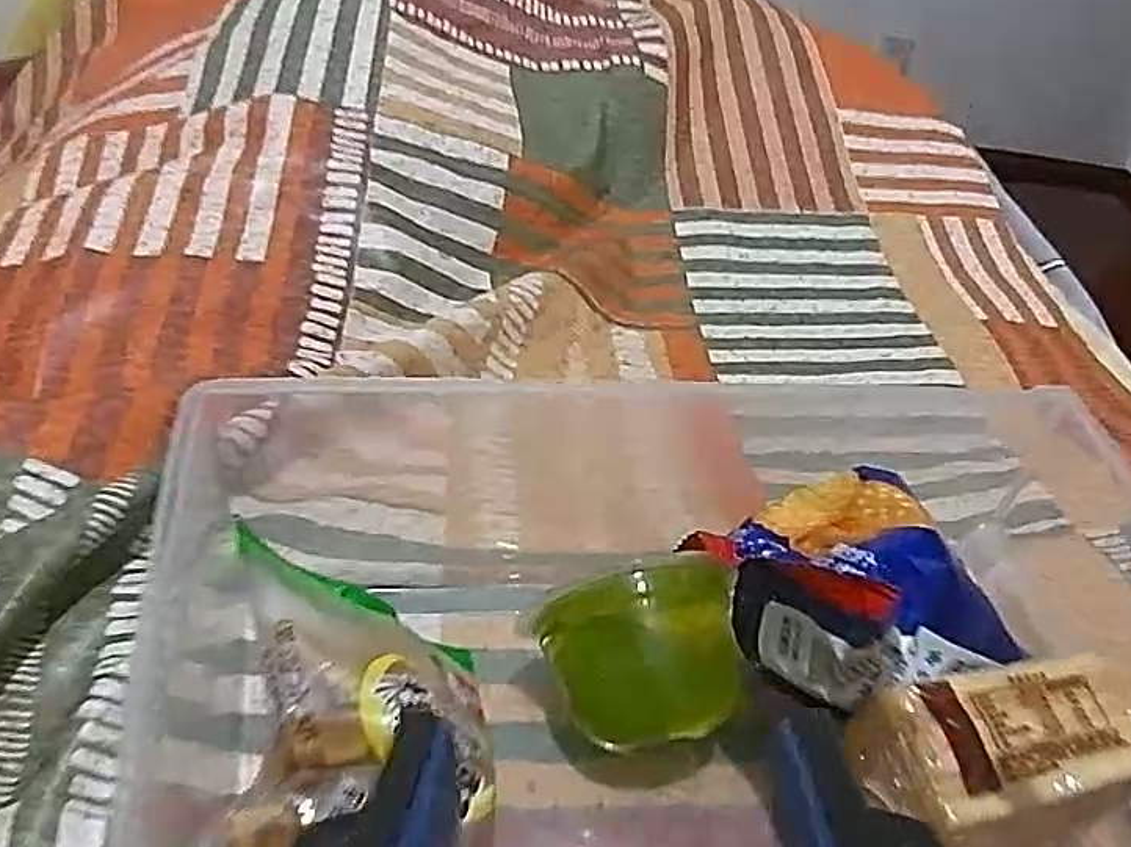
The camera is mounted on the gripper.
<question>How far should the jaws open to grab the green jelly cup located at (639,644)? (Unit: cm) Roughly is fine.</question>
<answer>4</answer>
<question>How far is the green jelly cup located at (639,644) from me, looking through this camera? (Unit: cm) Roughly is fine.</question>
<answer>22</answer>
